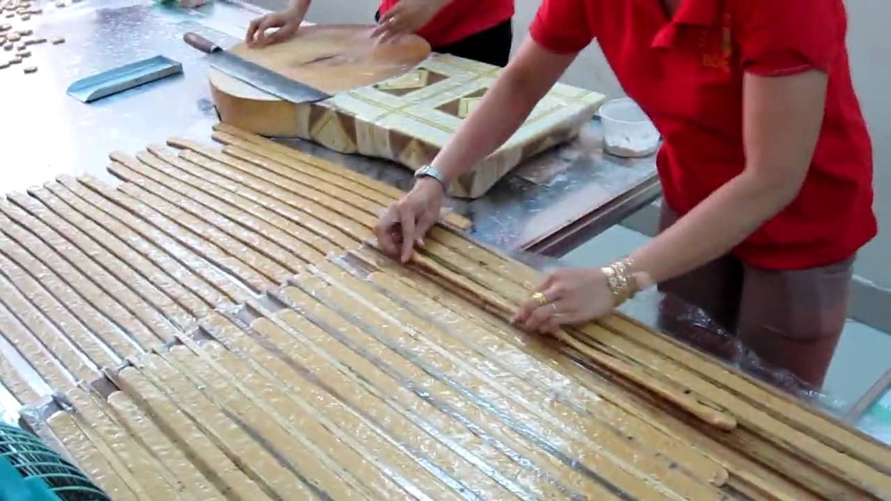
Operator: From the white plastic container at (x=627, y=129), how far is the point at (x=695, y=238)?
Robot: 0.62 m
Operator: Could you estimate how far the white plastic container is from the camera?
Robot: 2.63 m
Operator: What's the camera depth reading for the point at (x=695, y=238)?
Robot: 2.05 m
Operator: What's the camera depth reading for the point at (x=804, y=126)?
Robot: 1.94 m
